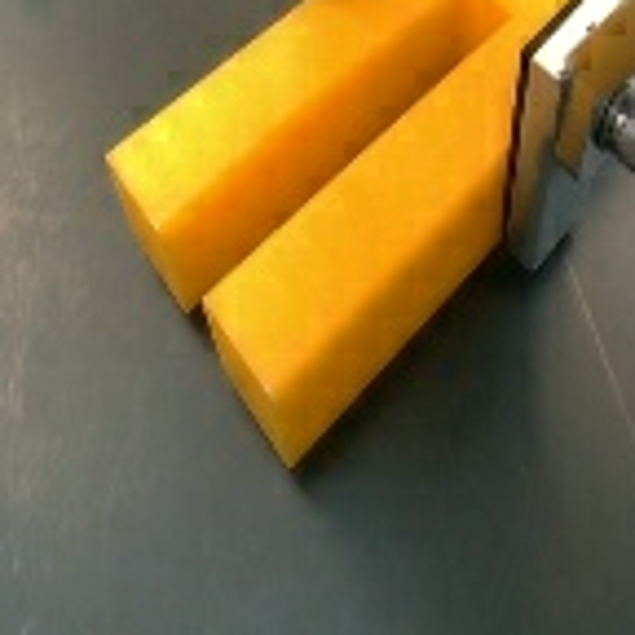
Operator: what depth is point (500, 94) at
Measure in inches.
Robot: 4.7 in
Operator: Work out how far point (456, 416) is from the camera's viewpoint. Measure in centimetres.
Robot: 12.5 cm
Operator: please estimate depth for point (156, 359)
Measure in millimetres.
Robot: 138 mm
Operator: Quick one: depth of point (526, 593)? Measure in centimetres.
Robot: 11.1 cm
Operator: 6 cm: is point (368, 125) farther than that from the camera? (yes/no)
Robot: yes
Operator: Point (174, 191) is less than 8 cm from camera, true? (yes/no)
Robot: no
